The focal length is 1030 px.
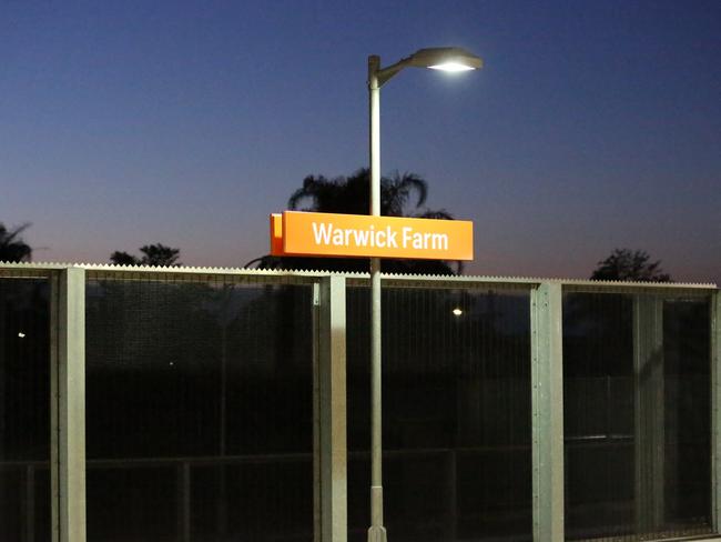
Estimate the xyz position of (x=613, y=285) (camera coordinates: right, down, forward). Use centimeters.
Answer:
(301, 18, 1219)

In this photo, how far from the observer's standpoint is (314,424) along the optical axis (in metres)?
10.4

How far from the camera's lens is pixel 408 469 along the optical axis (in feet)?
35.6

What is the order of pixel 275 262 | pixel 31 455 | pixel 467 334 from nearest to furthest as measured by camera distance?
pixel 31 455 → pixel 467 334 → pixel 275 262

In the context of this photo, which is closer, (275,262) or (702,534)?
(702,534)

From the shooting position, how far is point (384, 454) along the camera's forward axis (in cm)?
1068

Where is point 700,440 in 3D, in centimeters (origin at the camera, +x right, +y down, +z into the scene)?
(431, 215, 1302)

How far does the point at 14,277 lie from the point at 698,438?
855 cm

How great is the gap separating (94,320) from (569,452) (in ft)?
18.8

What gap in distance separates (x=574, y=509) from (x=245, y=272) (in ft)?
16.3

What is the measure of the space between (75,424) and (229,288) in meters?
1.92

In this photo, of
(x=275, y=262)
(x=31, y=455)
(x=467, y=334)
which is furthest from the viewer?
(x=275, y=262)

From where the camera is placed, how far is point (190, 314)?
989 cm

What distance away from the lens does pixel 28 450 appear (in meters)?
9.26

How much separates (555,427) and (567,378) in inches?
24.7

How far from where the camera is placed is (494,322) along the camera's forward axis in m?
11.5

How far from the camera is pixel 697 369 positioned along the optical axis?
13055 millimetres

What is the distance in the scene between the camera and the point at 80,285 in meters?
9.33

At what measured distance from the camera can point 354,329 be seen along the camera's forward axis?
1053 centimetres

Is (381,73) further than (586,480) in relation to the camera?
No

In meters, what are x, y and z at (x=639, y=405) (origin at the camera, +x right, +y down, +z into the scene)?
(3.40, 1.64, 12.52)

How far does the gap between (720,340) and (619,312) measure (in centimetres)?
169

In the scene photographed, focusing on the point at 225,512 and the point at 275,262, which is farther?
the point at 275,262
